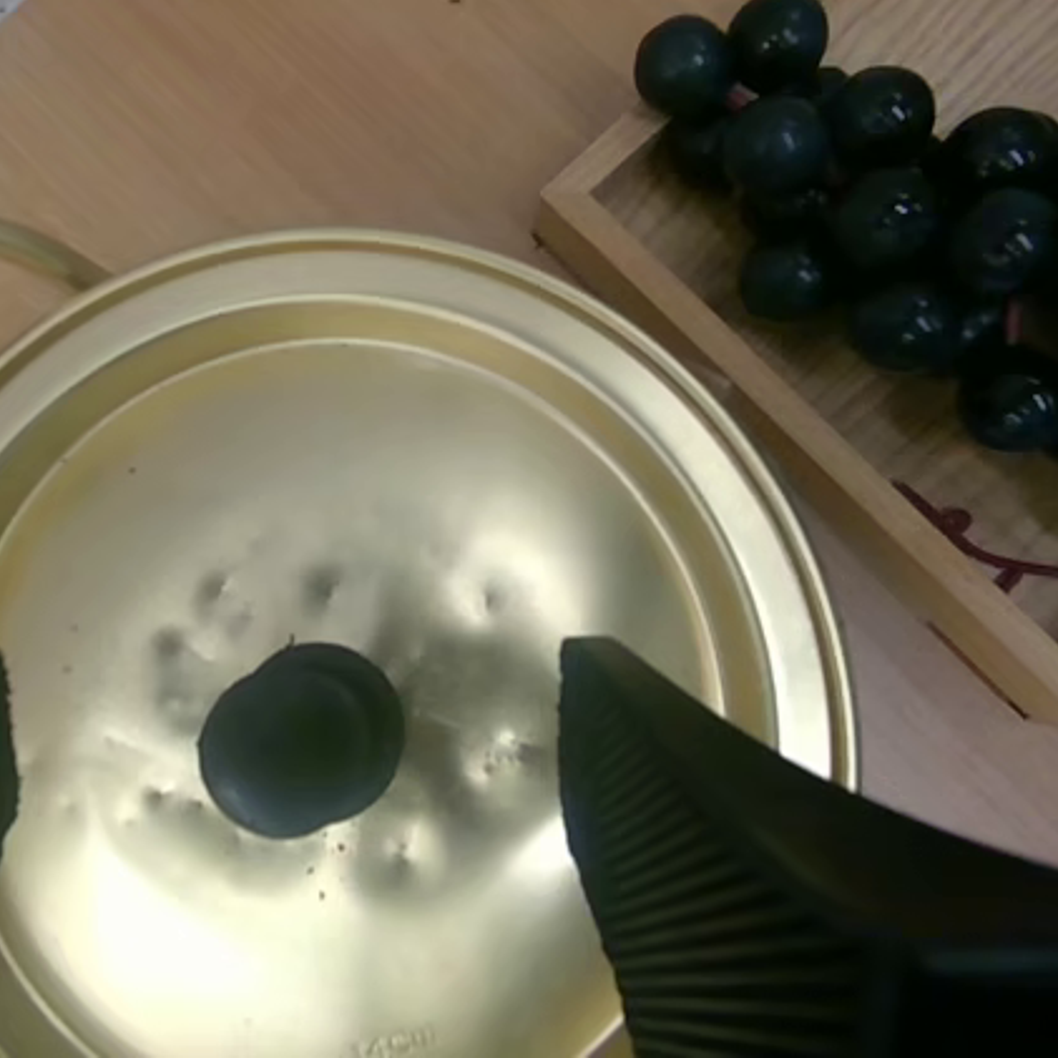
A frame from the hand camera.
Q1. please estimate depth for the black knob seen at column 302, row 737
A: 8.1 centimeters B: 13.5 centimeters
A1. B

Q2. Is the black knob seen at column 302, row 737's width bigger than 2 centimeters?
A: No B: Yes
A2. B

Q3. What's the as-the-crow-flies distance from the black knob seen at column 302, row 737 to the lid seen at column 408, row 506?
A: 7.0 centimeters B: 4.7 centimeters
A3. B

